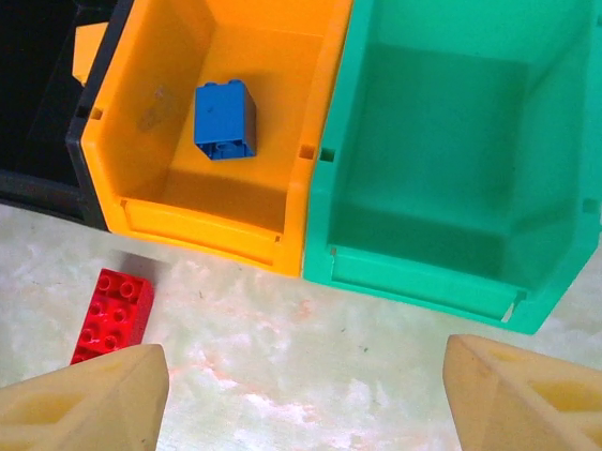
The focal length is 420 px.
**Question:** Hit the green rectangular bin at (465, 99) sideways toward the farthest side edge of the frame. Which way is that, left or right?
**Answer:** left

**Question:** Suppose the image is cut down the middle and the two halves trade places. Would the part of the green rectangular bin at (465, 99) then sit in the right-hand half?
**Answer:** no

**Question:** If the camera rolled a half turn around its lens axis, which side of the image would the small red studded brick at (111, 313) be on, left or right?
**Answer:** right

